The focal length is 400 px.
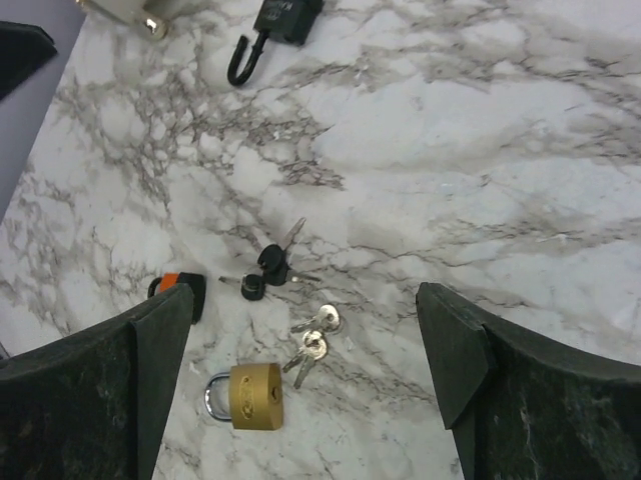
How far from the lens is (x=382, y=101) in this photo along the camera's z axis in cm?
30.6

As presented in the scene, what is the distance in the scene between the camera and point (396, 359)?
26.4 centimetres

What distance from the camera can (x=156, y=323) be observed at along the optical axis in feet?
0.378

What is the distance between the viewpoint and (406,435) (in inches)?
9.93

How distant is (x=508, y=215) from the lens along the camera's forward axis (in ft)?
0.805

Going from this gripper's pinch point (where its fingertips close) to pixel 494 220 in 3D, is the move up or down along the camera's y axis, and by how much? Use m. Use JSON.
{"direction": "up", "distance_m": 0.032}

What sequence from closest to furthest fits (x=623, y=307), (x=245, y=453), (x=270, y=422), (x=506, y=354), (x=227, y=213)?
(x=506, y=354) < (x=623, y=307) < (x=270, y=422) < (x=245, y=453) < (x=227, y=213)

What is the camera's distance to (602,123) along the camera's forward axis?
0.749 ft

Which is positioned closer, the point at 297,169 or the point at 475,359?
the point at 475,359

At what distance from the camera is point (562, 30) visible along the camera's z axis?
0.816 ft

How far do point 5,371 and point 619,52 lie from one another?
1.030ft

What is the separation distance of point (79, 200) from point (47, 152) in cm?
13.9

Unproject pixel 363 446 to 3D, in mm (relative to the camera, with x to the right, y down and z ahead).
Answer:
(27, 138, 265)

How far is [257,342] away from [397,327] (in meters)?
0.120

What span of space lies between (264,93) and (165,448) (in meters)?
0.340

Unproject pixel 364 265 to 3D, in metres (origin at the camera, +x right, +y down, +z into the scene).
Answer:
(0.030, 0.017, 0.288)

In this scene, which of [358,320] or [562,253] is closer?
[562,253]

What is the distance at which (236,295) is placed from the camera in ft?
1.127

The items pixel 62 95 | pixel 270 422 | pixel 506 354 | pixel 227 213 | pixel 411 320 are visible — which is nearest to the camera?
pixel 506 354

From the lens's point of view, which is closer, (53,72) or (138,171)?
(138,171)

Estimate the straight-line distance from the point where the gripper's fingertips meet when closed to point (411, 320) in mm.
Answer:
137

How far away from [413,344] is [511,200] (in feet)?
0.366

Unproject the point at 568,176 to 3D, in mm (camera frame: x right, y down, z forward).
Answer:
(146, -39, 232)

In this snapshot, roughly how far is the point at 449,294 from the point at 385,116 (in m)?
0.210

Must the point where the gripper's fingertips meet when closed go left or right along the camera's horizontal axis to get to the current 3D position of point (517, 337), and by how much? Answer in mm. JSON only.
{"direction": "right", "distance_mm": 51}

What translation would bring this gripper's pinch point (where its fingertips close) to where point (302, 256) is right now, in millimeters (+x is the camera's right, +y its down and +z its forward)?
(-9, -7, 167)

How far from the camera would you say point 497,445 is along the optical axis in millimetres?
85
